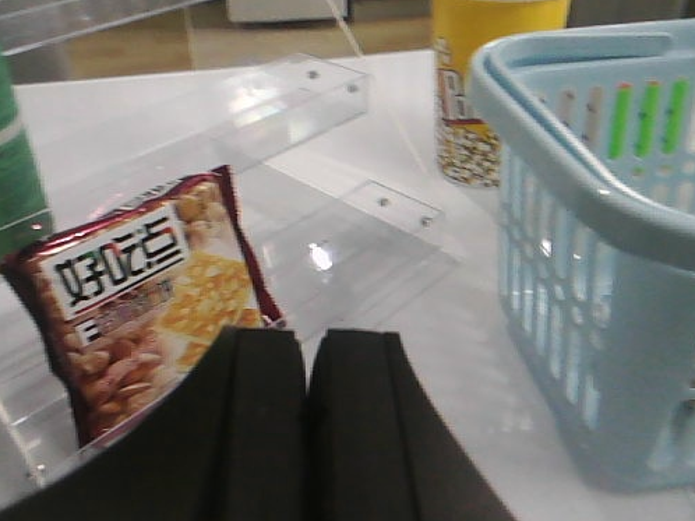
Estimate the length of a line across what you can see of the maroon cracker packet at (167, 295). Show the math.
Real size ≈ 13.8 cm
Edges: (46, 350), (255, 256)
Size in pixels = √((255 − 46)² + (350 − 256)²) = 229 px
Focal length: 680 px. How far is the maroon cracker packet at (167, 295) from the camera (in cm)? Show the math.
Depth = focal length × real size / size in pixels = 680 × 13.8 / 229 = 41.0 cm
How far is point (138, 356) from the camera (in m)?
0.384
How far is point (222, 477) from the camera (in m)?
0.078
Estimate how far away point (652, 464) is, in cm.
34.9
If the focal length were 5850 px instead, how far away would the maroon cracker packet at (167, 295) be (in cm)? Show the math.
Depth = focal length × real size / size in pixels = 5850 × 13.8 / 229 = 352.5 cm
